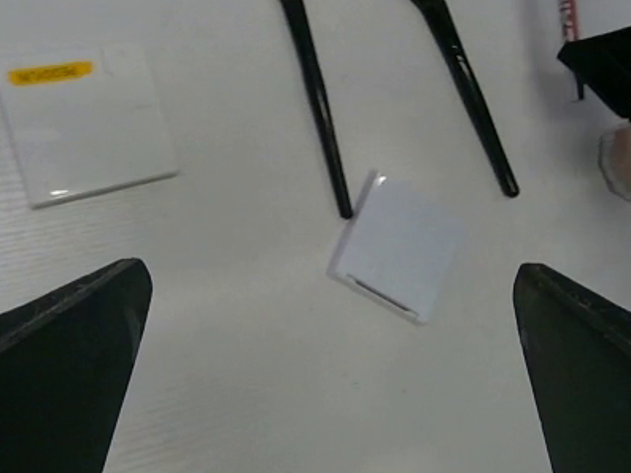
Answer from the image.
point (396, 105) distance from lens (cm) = 41.6
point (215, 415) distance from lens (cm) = 34.4
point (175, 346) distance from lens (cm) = 33.9
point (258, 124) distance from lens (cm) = 37.2
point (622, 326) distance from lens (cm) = 9.8
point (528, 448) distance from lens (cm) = 43.3
